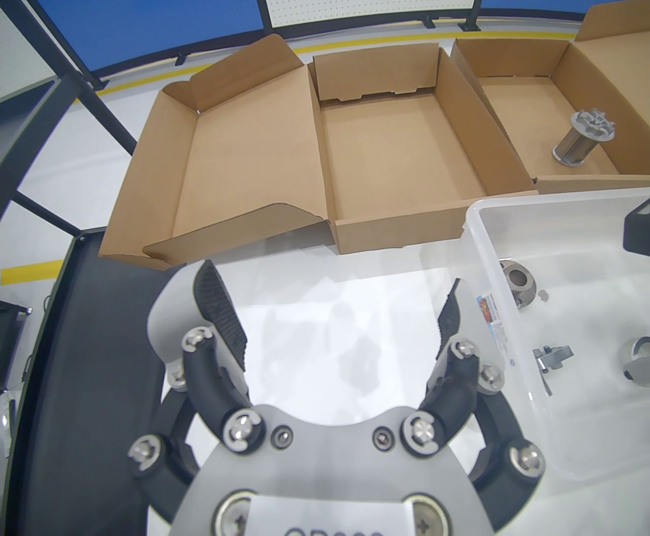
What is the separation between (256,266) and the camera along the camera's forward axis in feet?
0.980

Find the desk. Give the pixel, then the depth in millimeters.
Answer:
[330,330], 260 millimeters

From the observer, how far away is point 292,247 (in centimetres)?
30.2

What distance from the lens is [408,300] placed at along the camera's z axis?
0.263m

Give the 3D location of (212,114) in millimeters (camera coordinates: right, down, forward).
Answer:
(-178, -257, 390)

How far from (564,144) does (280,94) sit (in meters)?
0.396

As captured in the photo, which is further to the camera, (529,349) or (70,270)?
(70,270)

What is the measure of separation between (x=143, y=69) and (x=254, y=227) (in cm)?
186.2

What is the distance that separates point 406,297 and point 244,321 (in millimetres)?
183

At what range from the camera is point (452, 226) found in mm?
250

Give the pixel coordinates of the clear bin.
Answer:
[475, 223]

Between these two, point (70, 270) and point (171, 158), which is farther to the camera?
point (70, 270)

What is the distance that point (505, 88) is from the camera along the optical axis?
38.7 cm

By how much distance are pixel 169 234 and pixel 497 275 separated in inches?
13.82

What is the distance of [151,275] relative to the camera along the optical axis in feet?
1.560

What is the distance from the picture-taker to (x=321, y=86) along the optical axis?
0.367m

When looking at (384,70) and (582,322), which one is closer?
(582,322)

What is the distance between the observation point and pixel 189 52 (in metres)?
1.388

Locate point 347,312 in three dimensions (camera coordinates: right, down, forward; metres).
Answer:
(0.030, 0.046, 0.265)
